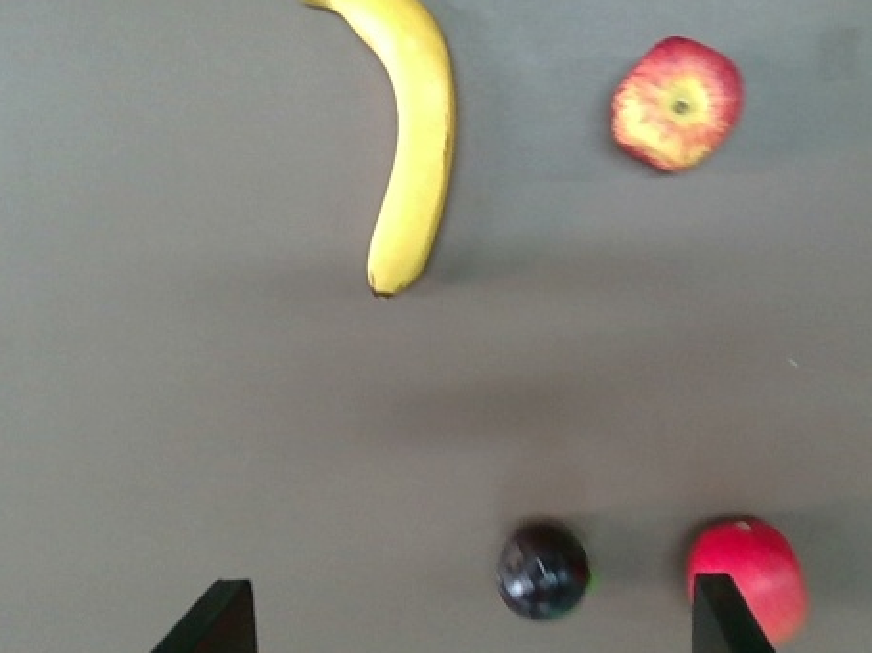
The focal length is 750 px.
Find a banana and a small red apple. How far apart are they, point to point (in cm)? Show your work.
Banana: at (386, 16), depth ≈ 41.1 cm
Small red apple: at (746, 548), depth ≈ 46.5 cm
Gap in the image plane ≈ 38.0 cm
Depth gap = 46.5 - 41.1 = 5.4 cm
Straight-line distance = √(gap in the image plane² + depth gap²) = √(38.0² + 5.4²) = 38.4 cm
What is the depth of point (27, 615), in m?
0.543
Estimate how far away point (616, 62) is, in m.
0.442
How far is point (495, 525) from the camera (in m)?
0.516
